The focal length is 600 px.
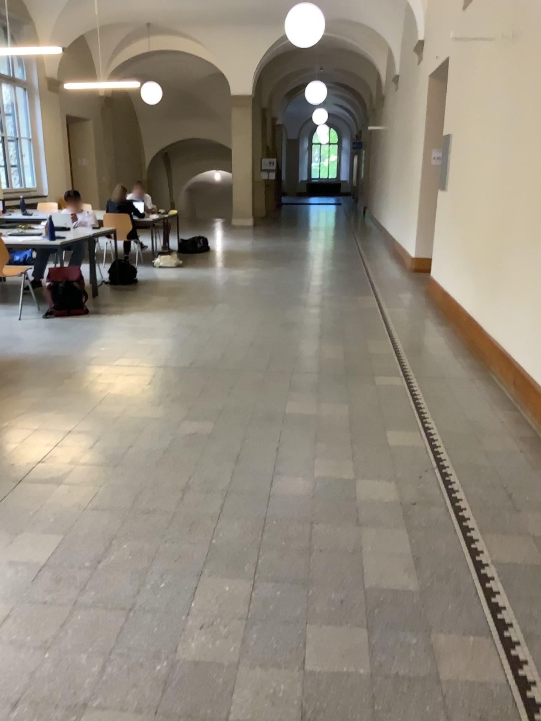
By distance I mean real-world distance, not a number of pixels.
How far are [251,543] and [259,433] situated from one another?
1107mm

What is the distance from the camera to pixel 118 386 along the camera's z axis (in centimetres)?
425

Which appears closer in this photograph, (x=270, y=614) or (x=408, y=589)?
(x=270, y=614)

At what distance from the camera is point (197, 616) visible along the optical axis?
6.66ft

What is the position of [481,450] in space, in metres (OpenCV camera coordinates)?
(1.16, 0.54, 3.28)

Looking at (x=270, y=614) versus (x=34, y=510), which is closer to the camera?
(x=270, y=614)

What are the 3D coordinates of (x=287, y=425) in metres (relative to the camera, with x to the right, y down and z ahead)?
(0.11, 0.44, 3.63)

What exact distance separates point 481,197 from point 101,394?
3.37 meters

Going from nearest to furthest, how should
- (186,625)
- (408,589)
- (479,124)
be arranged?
(186,625)
(408,589)
(479,124)

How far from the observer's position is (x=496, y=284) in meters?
4.63

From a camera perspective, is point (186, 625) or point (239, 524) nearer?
point (186, 625)

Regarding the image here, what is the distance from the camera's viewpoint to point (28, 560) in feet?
7.60

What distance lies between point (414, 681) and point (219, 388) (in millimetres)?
2677

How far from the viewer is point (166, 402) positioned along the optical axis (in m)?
3.96

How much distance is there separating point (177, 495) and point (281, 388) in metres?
1.58

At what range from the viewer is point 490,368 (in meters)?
4.49

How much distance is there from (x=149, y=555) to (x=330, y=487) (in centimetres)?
95

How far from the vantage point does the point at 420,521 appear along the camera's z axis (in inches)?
103

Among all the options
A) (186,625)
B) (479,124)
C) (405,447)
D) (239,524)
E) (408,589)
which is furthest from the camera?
(479,124)

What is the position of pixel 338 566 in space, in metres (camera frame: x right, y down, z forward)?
(0.26, 0.82, 2.31)

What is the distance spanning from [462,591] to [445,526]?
0.42 m

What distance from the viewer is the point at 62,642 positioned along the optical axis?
192 cm

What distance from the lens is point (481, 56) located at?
4.69m
